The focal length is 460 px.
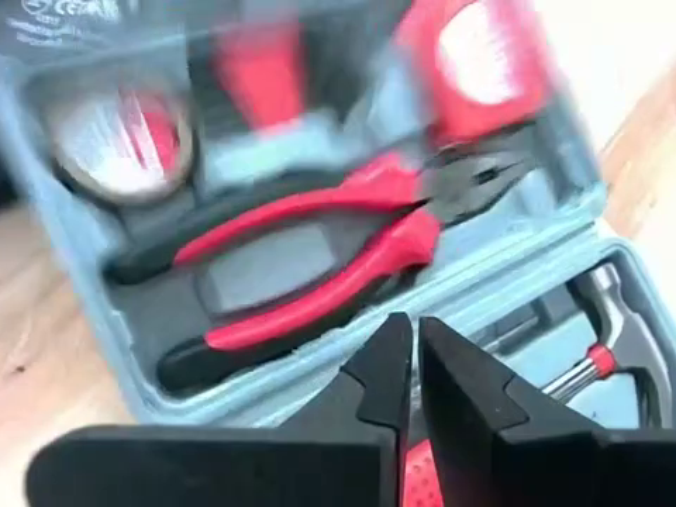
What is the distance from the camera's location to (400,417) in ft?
0.204

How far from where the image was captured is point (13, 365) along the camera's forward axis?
0.501 feet

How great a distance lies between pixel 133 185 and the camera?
0.160 metres

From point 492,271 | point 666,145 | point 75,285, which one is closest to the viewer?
point 75,285

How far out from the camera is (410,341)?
9.0 centimetres

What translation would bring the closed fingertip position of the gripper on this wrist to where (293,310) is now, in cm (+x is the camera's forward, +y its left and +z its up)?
(4.6, 3.3, 0.1)

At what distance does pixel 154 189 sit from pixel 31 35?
0.064 metres

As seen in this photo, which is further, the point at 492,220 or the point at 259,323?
the point at 492,220

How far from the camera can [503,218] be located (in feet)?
0.604

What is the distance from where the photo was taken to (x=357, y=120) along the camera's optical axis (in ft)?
0.596

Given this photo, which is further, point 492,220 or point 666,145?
point 666,145

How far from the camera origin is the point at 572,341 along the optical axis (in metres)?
0.184

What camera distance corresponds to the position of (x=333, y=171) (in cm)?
17.2

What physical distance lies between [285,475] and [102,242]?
0.142m

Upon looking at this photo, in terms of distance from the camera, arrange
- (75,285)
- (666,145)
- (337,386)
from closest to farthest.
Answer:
1. (337,386)
2. (75,285)
3. (666,145)

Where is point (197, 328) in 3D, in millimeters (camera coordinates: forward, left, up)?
(154, 46, -25)

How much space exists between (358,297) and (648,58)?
245 millimetres

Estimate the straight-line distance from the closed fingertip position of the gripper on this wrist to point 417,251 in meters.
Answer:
0.061

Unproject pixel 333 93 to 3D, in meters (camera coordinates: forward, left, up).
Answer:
(0.182, 0.002, 0.063)

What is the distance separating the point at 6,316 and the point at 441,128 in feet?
0.550

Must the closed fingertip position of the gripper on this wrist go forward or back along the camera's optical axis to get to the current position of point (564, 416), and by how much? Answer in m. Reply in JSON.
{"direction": "back", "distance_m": 0.050}

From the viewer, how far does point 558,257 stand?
0.615ft

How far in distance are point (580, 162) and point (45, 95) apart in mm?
207

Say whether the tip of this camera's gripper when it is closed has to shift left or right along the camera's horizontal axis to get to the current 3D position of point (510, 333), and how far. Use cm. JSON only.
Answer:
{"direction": "right", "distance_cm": 5.3}

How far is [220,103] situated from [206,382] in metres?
0.101

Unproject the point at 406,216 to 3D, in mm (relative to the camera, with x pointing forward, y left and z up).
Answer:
(170, -26, 14)
